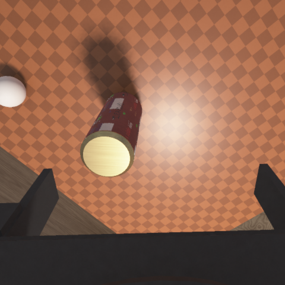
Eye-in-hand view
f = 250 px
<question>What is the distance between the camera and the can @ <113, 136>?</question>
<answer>23.3 cm</answer>
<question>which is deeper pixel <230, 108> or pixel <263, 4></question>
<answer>pixel <230, 108></answer>
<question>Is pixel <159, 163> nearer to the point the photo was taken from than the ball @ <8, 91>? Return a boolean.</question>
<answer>false</answer>
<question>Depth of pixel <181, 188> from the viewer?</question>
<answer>42.2 cm</answer>
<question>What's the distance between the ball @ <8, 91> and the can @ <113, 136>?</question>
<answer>17.5 cm</answer>
